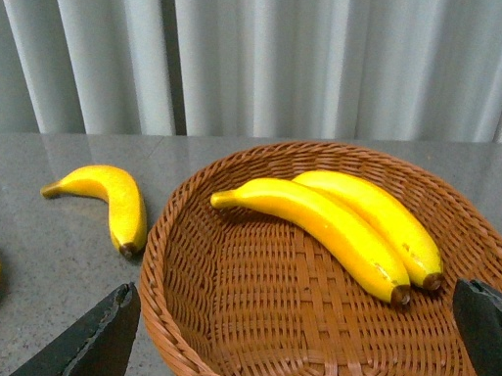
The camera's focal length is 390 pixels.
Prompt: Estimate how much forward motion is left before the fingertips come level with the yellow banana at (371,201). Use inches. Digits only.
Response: 9.4

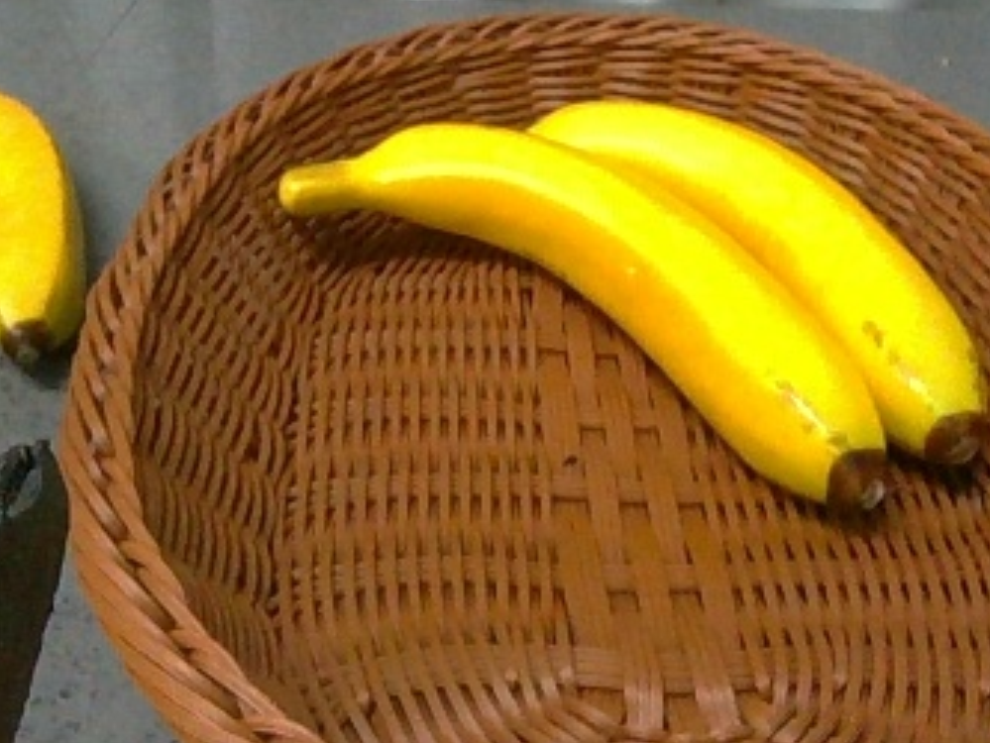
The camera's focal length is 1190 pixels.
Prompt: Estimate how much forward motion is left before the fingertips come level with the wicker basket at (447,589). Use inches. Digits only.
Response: 4.5

